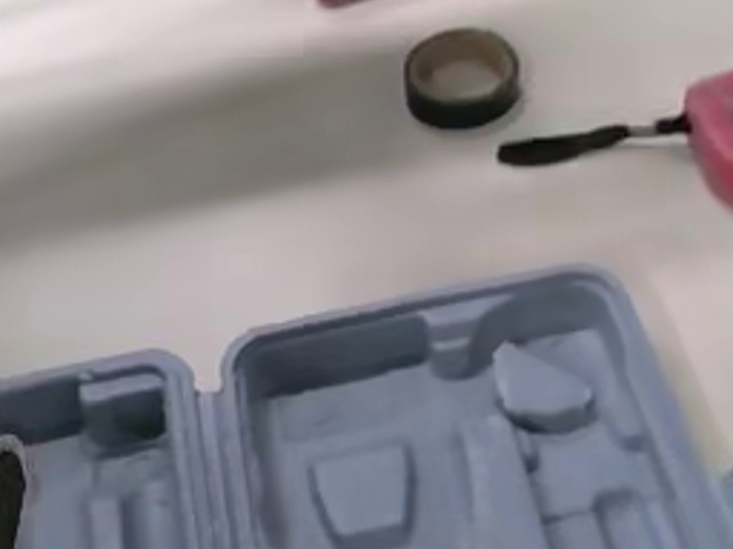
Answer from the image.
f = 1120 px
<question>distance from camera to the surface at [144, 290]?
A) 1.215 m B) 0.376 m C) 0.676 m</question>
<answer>B</answer>
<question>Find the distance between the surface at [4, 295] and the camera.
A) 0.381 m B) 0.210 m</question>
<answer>A</answer>
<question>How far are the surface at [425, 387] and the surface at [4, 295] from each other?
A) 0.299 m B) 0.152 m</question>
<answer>B</answer>
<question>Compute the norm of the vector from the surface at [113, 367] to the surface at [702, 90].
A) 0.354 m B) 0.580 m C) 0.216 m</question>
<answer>C</answer>
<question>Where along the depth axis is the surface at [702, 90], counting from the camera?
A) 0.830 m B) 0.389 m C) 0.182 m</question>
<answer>B</answer>
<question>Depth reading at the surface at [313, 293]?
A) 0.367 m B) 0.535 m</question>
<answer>A</answer>
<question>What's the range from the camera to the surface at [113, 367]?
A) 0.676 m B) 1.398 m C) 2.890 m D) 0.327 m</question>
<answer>D</answer>
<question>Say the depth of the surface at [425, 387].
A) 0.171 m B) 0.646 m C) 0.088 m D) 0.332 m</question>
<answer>D</answer>
